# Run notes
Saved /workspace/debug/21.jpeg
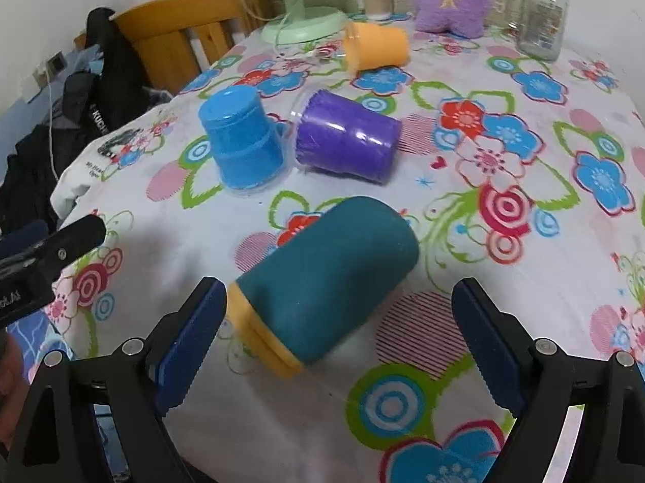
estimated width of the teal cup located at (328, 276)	6.3 cm
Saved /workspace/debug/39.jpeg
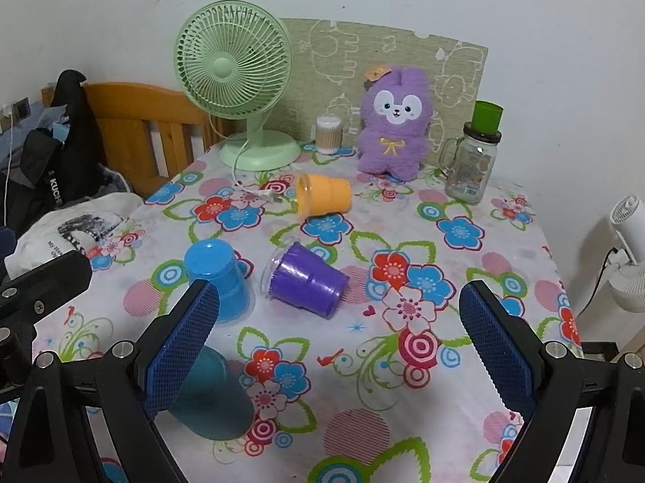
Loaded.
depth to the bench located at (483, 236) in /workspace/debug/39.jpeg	48.5 cm
